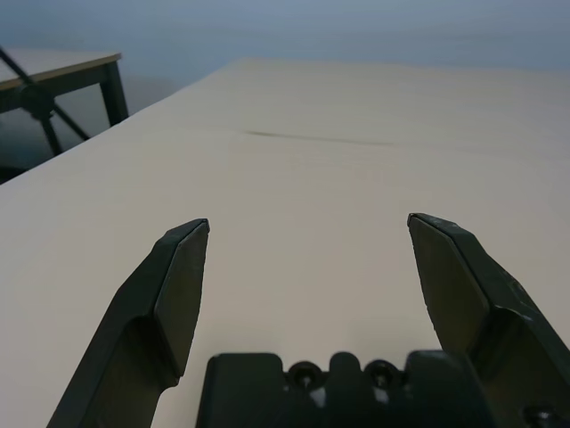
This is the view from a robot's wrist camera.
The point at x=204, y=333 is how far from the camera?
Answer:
18 cm from the camera.
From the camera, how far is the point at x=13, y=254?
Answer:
It's about 24 cm away.
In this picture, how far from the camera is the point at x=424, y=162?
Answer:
Close to 38 cm.
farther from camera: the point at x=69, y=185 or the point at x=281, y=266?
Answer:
The point at x=69, y=185, by depth.
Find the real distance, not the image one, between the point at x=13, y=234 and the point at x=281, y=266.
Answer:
Close to 20 cm.
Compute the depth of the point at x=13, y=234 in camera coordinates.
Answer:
Roughly 26 cm from the viewpoint.
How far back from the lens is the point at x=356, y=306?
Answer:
Depth: 20 cm.
